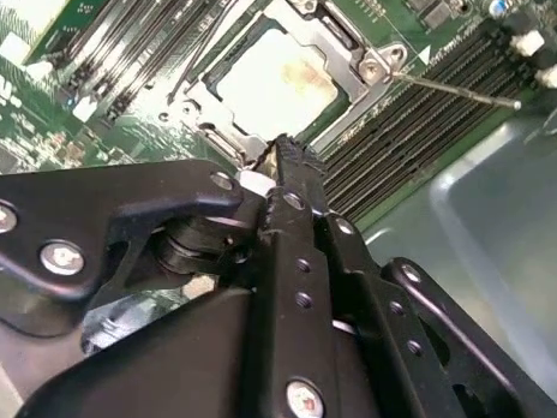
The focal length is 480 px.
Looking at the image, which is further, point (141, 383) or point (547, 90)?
point (547, 90)

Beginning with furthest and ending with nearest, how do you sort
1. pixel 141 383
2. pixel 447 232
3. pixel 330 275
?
1. pixel 447 232
2. pixel 330 275
3. pixel 141 383

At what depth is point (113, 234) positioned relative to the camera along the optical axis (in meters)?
0.08

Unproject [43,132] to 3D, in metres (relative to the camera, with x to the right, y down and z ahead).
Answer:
(-0.113, -0.037, 0.223)

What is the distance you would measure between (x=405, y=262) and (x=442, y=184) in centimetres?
13.0

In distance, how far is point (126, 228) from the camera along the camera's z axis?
88 mm

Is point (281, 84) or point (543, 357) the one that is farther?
point (281, 84)

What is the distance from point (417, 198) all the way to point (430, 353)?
16.9 cm

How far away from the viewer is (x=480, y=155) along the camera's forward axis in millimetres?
235

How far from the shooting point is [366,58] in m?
0.21

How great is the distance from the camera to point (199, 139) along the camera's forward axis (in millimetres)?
228

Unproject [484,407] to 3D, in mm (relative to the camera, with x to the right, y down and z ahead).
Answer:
(41, 39, 97)

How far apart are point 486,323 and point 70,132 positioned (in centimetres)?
19.8

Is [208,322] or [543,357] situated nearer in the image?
[208,322]

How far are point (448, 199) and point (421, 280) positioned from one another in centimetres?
12.5

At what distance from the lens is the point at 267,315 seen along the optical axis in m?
0.08

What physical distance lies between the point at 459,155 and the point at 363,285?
0.532ft

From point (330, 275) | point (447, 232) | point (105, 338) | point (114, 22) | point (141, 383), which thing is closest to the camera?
point (141, 383)

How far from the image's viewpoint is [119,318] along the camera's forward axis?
1.019 ft

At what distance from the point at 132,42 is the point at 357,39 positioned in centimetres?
9.6

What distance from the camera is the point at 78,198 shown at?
0.266 ft

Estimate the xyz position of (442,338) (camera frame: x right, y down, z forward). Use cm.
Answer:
(3.6, 2.8, 10.6)

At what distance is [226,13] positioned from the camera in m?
0.20
